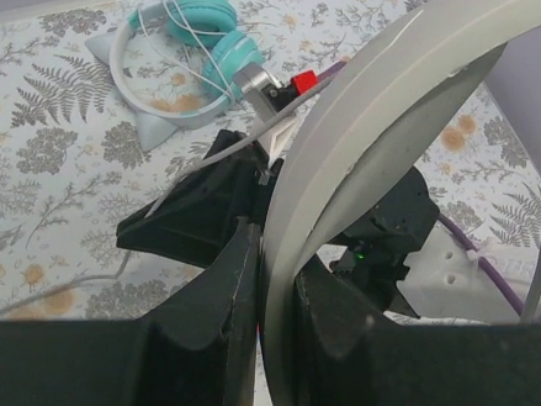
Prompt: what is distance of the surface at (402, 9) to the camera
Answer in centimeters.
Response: 77.5 cm.

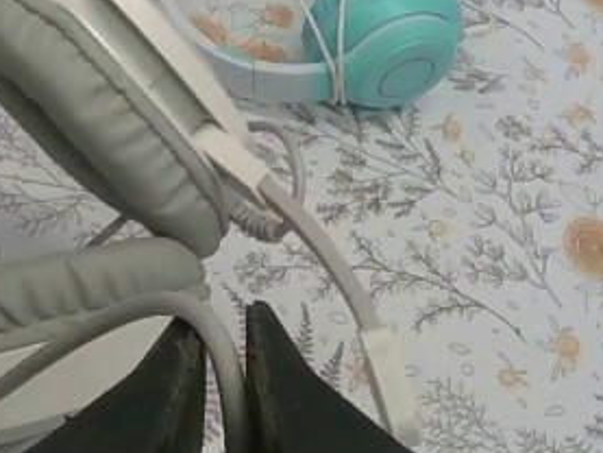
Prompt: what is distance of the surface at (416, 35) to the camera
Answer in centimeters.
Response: 45.1 cm.

